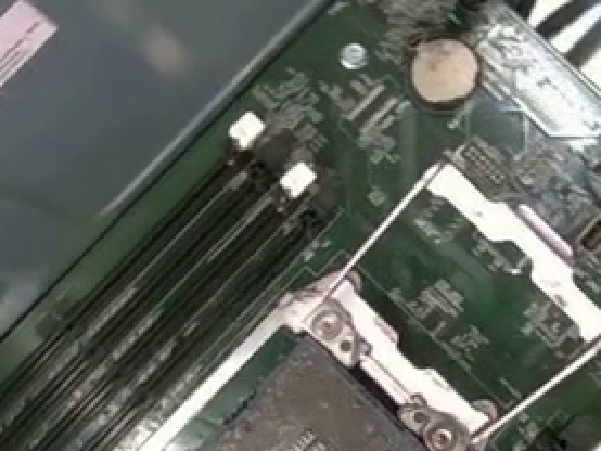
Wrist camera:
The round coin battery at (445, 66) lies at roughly 257 millimeters from the camera.
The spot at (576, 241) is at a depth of 242 millimeters.
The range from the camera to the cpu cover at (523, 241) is 253 millimeters.
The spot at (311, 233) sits 256 millimeters from the camera.
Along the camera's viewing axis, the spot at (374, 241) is 257 millimeters out.
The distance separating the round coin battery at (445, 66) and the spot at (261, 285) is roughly 85 millimeters.
